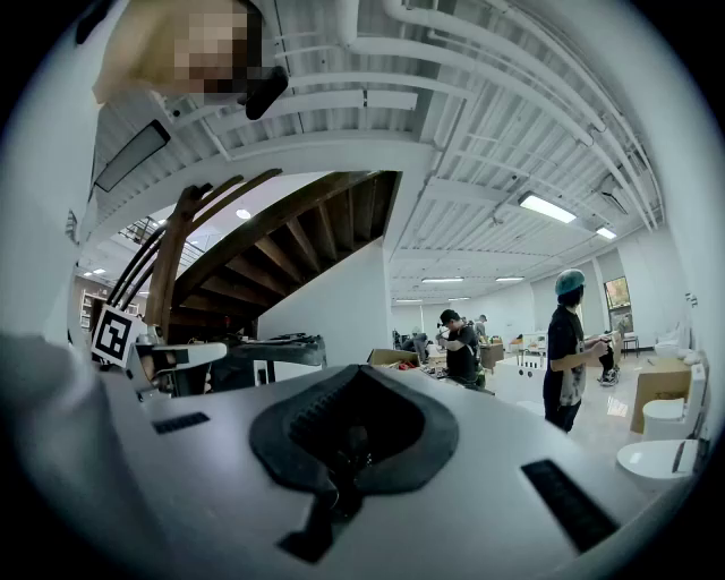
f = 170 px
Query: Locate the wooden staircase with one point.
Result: column 282, row 237
